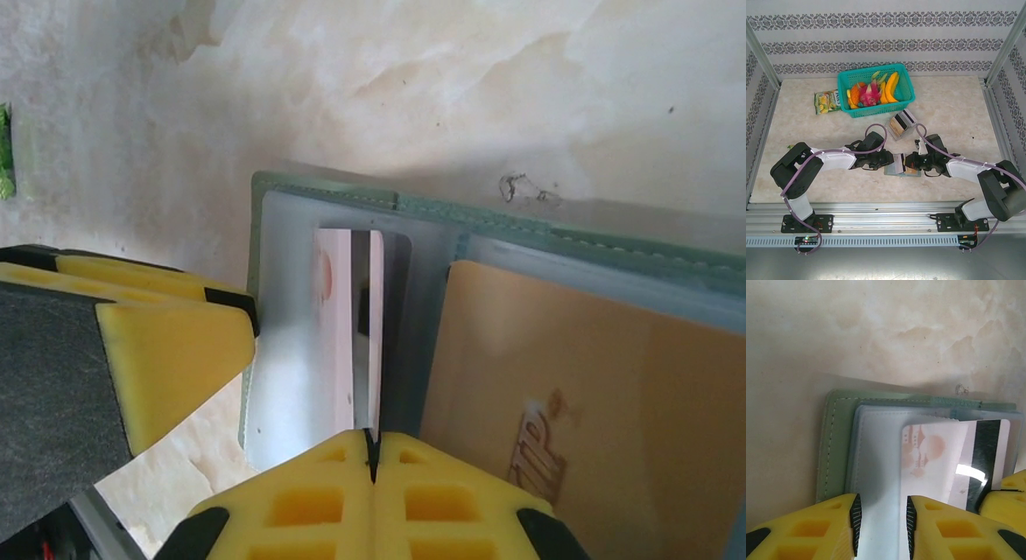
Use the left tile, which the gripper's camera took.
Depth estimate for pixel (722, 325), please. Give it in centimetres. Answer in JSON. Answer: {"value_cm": 6.6}
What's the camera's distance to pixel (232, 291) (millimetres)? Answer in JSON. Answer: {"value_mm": 150}
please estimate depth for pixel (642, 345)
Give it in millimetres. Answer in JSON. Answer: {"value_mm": 70}
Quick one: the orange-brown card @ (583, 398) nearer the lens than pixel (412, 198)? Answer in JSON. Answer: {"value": true}
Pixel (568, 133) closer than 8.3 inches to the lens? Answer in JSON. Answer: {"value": true}
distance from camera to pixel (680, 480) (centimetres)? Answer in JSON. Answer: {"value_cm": 6.8}
